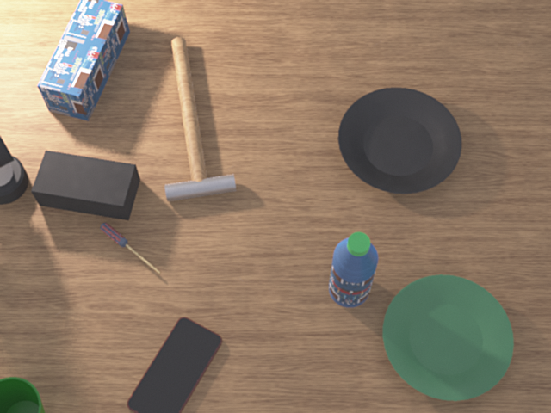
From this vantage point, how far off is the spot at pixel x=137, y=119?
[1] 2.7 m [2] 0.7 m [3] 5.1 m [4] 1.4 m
[4] 1.4 m
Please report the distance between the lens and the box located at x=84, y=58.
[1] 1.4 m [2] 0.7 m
[1] 1.4 m
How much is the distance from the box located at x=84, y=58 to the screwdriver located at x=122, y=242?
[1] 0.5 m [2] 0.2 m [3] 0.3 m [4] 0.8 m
[3] 0.3 m
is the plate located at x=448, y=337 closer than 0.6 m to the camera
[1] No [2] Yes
[1] No
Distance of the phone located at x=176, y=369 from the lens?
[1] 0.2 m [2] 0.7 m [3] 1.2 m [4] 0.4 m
[3] 1.2 m
